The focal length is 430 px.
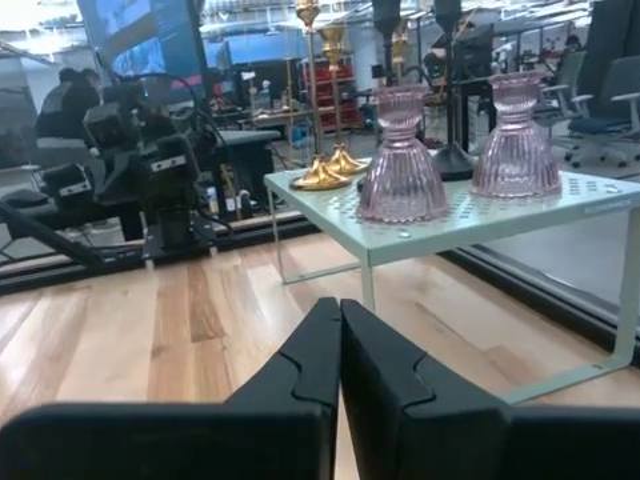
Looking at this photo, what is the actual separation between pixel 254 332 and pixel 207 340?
5.3 centimetres

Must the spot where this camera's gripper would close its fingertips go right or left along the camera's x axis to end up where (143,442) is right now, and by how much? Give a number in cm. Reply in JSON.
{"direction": "left", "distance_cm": 1.9}

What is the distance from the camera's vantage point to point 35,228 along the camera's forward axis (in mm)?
646

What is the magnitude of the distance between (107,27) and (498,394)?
138.1 cm

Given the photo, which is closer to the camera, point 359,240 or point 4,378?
point 359,240

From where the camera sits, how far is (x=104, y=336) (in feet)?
1.655

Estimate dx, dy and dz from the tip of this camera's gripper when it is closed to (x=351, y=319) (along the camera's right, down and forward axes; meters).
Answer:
(0.001, -0.003, -0.020)

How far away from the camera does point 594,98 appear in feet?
15.398

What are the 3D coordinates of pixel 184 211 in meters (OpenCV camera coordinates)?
(-0.228, -0.048, 0.719)

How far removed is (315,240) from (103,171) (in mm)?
369

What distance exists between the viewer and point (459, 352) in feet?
1.364

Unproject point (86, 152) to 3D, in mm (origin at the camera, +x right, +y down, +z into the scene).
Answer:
(-329, -123, 591)

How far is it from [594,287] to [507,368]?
1.894m

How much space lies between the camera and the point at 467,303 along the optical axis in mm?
504

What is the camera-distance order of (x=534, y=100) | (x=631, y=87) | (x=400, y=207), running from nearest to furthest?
(x=400, y=207)
(x=534, y=100)
(x=631, y=87)

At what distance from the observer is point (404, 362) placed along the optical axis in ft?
0.232

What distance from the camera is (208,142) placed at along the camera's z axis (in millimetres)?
853

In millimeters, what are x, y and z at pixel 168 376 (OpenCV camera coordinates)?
(-149, 135, 418)

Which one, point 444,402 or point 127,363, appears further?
point 127,363

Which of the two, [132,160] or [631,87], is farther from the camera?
[631,87]

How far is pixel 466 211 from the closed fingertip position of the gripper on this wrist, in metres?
0.239

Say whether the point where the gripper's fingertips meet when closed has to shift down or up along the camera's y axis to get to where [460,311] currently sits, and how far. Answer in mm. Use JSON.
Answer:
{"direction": "down", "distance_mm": 60}

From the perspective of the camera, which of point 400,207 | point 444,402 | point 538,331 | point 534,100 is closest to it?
point 444,402

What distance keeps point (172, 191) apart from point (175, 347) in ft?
0.653

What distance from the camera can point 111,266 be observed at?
0.702m

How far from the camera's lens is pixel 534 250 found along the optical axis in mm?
2449

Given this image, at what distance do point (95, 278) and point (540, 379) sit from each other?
64.3cm
